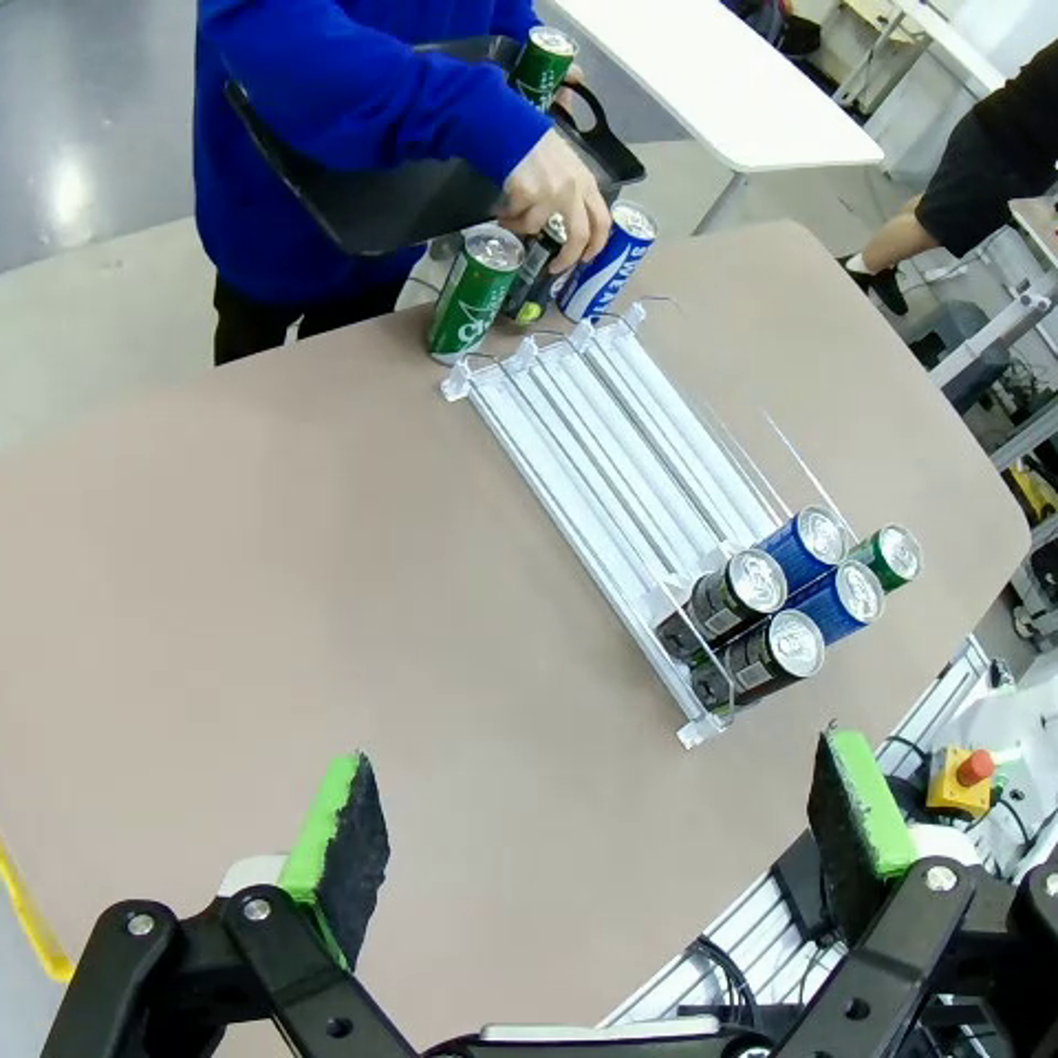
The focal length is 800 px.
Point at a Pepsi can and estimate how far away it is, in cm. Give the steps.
Location: (810, 545)
Edge pixels: (790, 520), (826, 573)
Apparent span = √((826 − 790)² + (573 − 520)²) = 64 px
Real span ≈ 5.0 cm
Depth = focal length × real span / apparent span = 800 × 5.0 / 64 = 62.5 cm
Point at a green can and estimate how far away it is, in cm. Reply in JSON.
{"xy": [893, 552], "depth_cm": 62.4}
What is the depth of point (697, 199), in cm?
260.2
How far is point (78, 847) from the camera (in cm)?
43.1
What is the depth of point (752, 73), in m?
1.325
